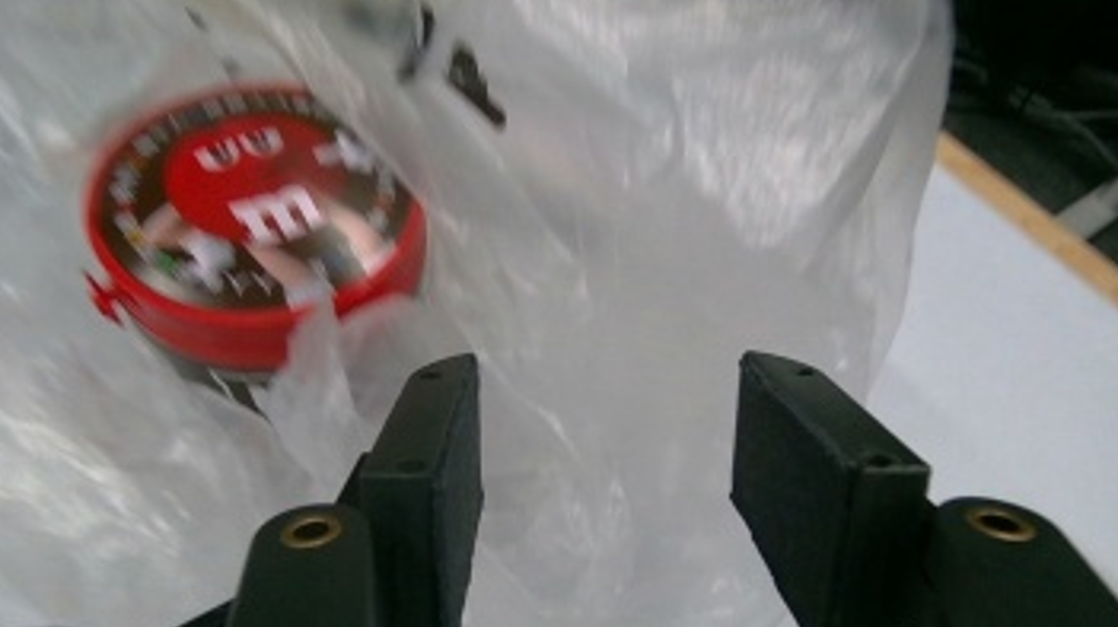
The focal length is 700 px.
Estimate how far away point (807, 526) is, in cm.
7.9
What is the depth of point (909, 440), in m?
0.224
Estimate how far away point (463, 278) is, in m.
0.222
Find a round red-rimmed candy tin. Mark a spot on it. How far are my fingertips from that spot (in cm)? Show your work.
Where the fingertips would meet: pixel (604, 399), depth ~ 11.2 cm
Round red-rimmed candy tin: pixel (256, 224), depth ~ 12.9 cm
Forward = object depth - fingertip depth = 12.9 - 11.2 = 1.7 cm
Right of the fingertips ~ -6.4 cm
Down from the fingertips ~ -3.2 cm
Total distance = sqrt(forward**2 + right**2 + down**2) = sqrt(1.7**2 + (-6.4)**2 + (-3.2)**2) = 7.4 cm
